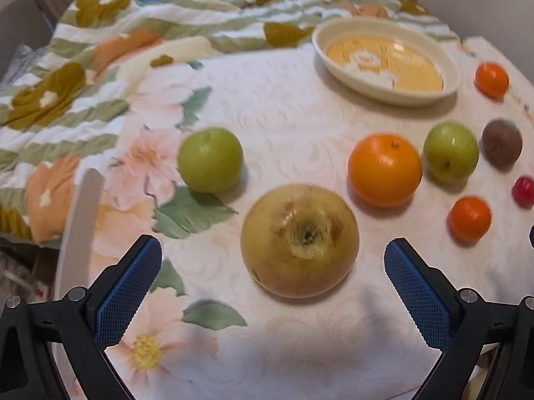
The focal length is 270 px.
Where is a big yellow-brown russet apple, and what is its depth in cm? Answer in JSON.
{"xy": [301, 236], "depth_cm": 13.4}
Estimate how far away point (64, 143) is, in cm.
53.1
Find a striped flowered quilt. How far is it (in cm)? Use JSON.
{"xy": [87, 60], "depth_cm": 66.5}
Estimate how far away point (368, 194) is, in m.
0.181
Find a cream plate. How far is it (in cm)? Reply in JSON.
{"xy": [332, 31], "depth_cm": 34.0}
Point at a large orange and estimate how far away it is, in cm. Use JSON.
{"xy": [385, 168], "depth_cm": 17.2}
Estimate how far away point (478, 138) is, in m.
0.241
